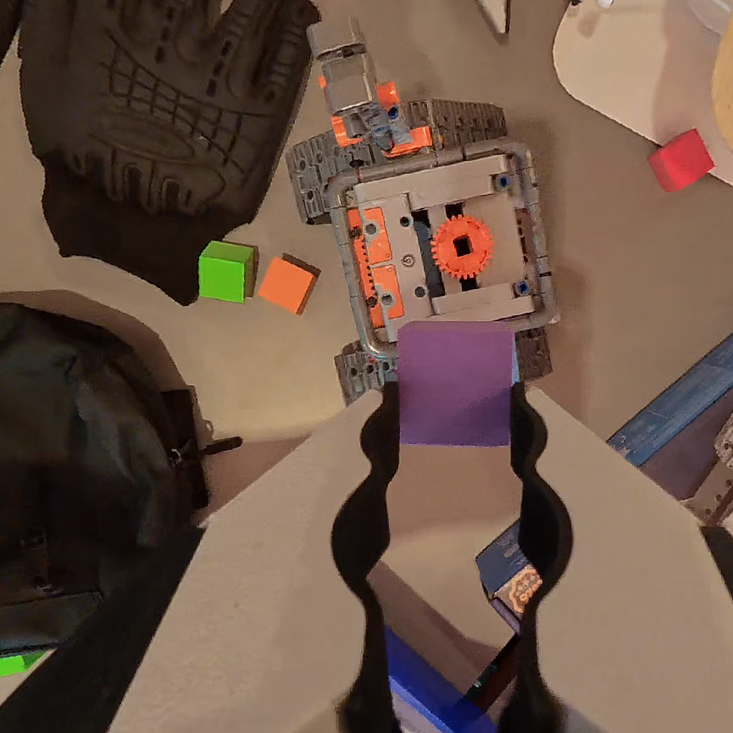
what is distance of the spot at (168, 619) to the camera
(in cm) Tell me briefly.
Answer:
Along the camera's viewing axis, the spot at (168, 619) is 7.9 centimeters out.
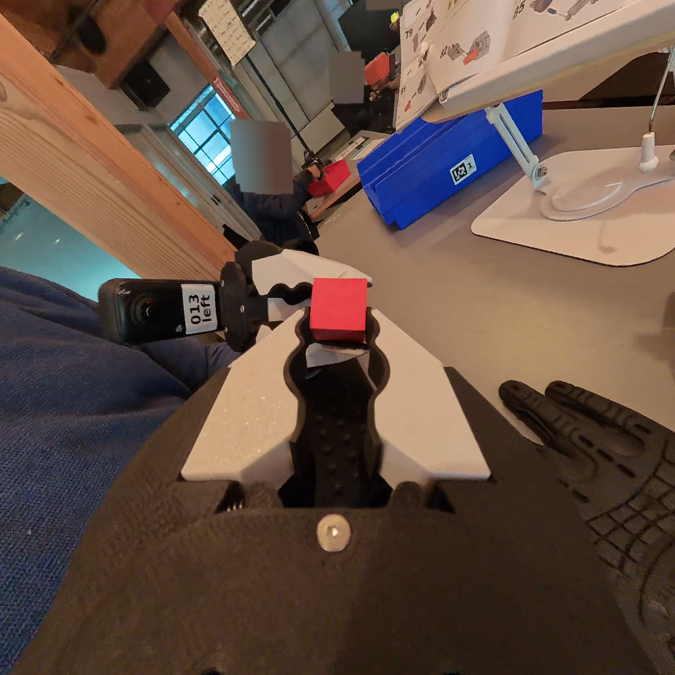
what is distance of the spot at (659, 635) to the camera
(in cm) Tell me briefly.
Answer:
Along the camera's viewing axis, the spot at (659, 635) is 12.9 centimeters out.
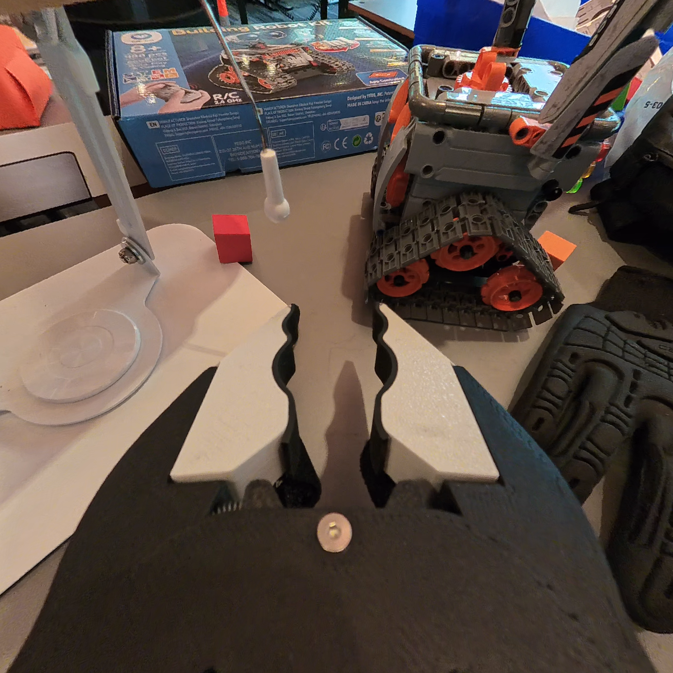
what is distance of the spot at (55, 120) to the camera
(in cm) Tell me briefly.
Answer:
Along the camera's viewing axis, the spot at (55, 120) is 106.4 centimeters out.
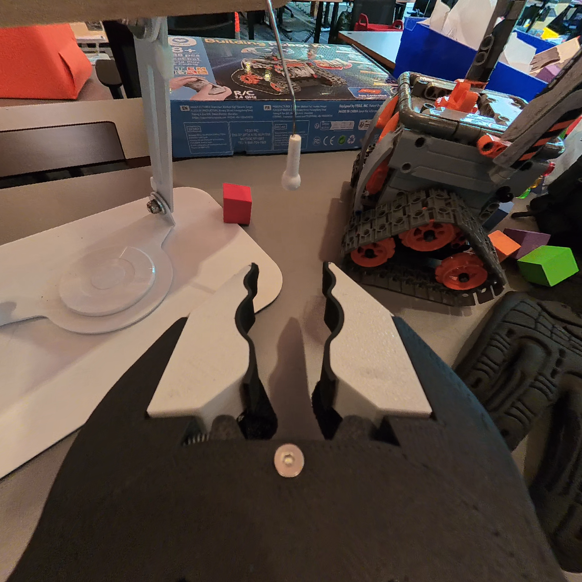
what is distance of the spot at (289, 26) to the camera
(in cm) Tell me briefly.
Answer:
Along the camera's viewing axis, the spot at (289, 26) is 417.8 centimeters out.
